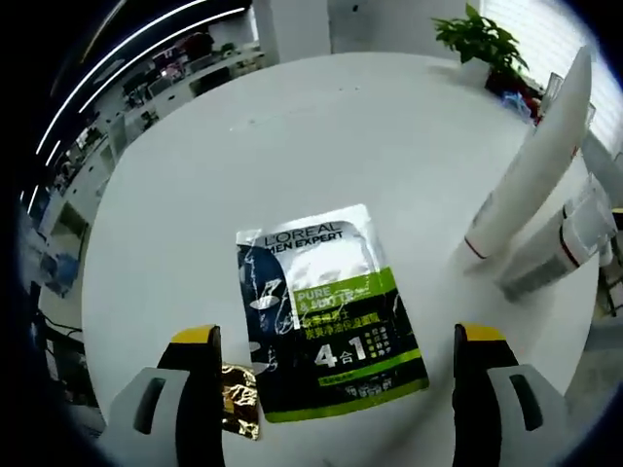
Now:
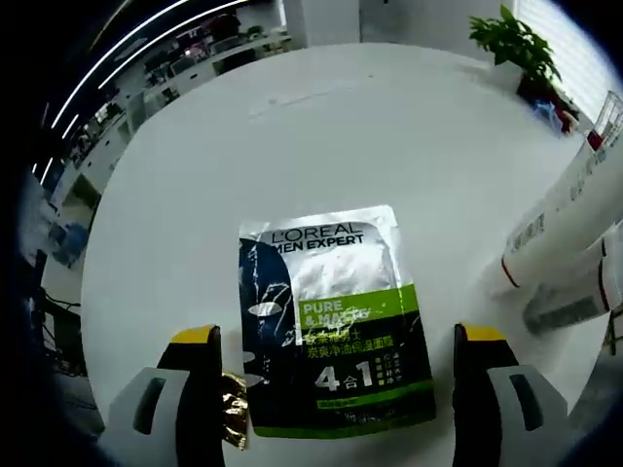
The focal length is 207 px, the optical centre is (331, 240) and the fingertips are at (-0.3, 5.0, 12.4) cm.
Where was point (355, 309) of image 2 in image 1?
[342, 293]
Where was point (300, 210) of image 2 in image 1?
[286, 215]
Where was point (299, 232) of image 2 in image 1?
[287, 234]
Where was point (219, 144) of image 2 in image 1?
[207, 162]
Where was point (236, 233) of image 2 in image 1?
[231, 240]
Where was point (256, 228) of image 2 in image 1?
[250, 234]
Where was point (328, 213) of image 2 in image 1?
[311, 216]
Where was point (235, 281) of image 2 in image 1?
[235, 282]
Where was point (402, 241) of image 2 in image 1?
[376, 233]
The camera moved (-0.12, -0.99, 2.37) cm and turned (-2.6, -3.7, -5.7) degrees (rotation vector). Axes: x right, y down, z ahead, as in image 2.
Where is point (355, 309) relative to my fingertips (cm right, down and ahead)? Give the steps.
Same point in image 1: (342, 293)
Lens distortion: small
Corrected for the turn = (342, 293) rotated by (2.6, 3.7, 5.7) degrees = (350, 285)
Disparity in y = 285 - 309 = -24 px
Pixels from centre = 285 - 240 = 45 px
Depth = (focal length * move down - pixels from centre * move ahead) / disparity = (207 * (-0.99) - 45 * 2.37) / (-24) = (-204.93 - 106.65) / (-24) = -311.58 / (-24) = 13.0 cm
Right of the camera: about 1.6 cm
Down from the camera: about 4.6 cm
Offset = (right, down, depth) - fingertips = (1.6, 4.6, 13.0) - (-0.3, 5.0, 12.4) = (1.9, -0.4, 0.6) cm
If I closed now, would that point be between the fingertips? maybe
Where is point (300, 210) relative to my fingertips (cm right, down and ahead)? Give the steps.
Same point in image 1: (286, 215)
Lens distortion: small
Corrected for the turn = (286, 215) rotated by (2.6, 3.7, 5.7) degrees = (303, 202)
Disparity in y = 202 - 210 = -8 px, too small to triangulate
Depth by eye: about 16.1 cm
Right of the camera = (x - centre x) * depth / focal length = (300 - 331) * 16.1 / 207 = -2.4 cm
Down from the camera = (y - centre y) * depth / focal length = (210 - 240) * 16.1 / 207 = -2.3 cm
Offset = (right, down, depth) - fingertips = (-2.4, -2.3, 16.1) - (-0.3, 5.0, 12.4) = (-2.1, -7.3, 3.7) cm
If I closed now, would that point be between the fingertips? no
